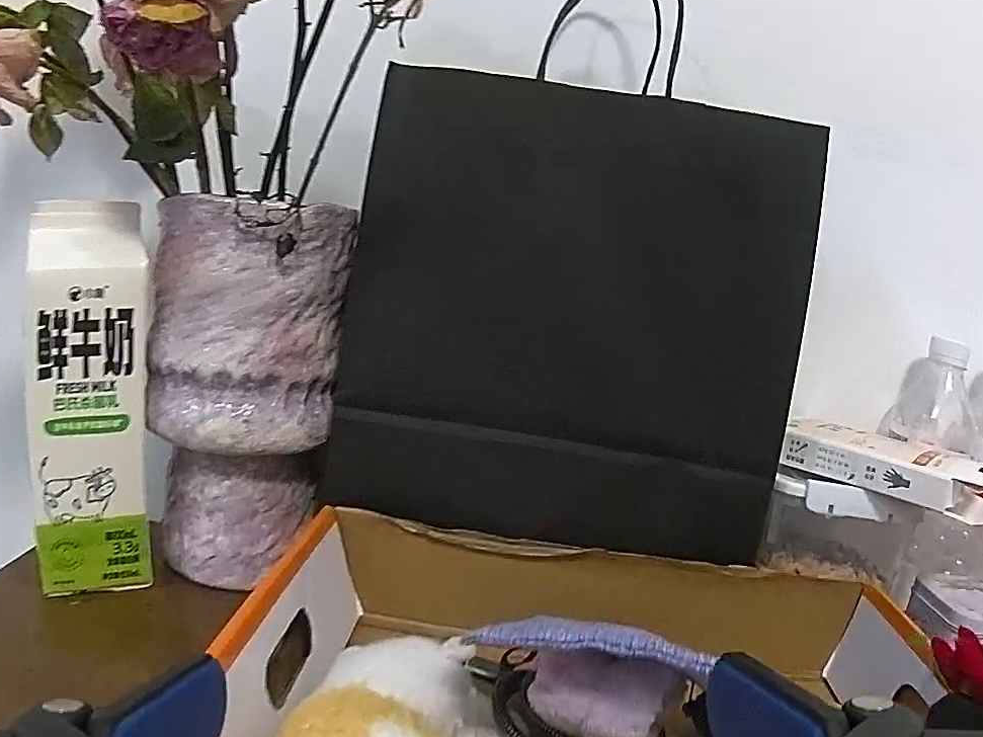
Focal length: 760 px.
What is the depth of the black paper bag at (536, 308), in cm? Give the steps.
Actual size ~ 25.0 cm
Edge pixels: (349, 283), (799, 345)
Size in the image = sqrt((799 - 349)**2 + (345 - 283)**2) = 454 px
Depth = focal length * actual size / size in the image = 760 * 25.0 / 454 = 41.9 cm
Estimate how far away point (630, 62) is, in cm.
46.0
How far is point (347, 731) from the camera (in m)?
0.24
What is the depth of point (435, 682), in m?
0.29
